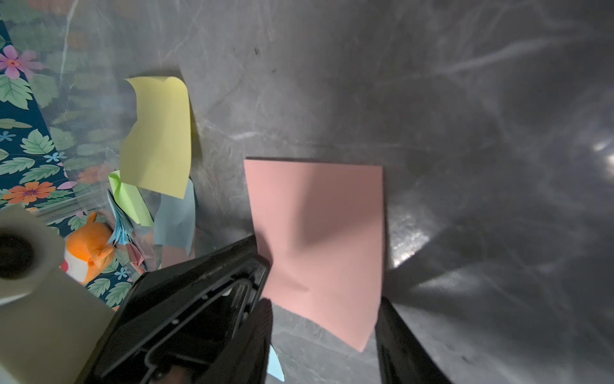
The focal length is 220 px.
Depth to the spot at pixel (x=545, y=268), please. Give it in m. 0.061
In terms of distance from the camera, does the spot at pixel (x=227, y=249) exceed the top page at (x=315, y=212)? yep
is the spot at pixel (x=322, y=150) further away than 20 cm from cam nope
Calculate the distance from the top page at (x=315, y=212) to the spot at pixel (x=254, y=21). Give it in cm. 7.7
